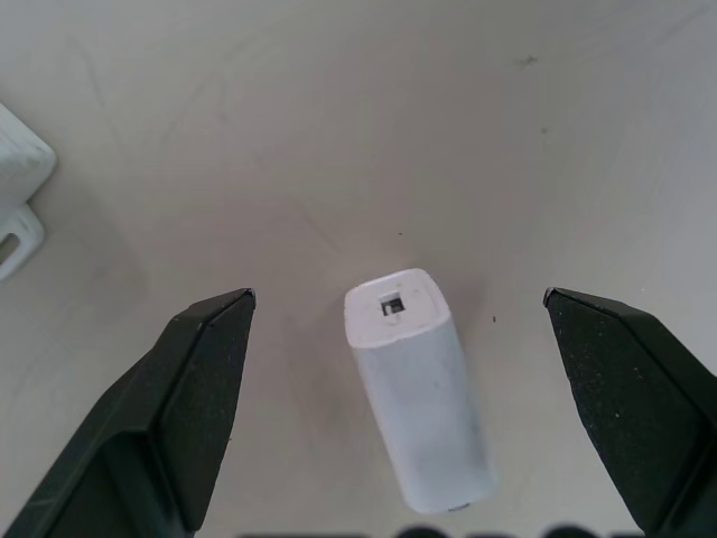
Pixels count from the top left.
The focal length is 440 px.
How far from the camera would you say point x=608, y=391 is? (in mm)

79 mm from the camera.

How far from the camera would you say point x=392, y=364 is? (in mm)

95 mm from the camera.

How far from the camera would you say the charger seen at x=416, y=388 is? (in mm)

96 mm from the camera.

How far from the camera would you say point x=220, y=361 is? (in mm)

80 mm from the camera.

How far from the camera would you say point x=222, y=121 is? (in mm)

114 mm from the camera.

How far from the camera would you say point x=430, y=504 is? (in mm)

104 mm from the camera.

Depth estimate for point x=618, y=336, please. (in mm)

I'd estimate 76 mm.

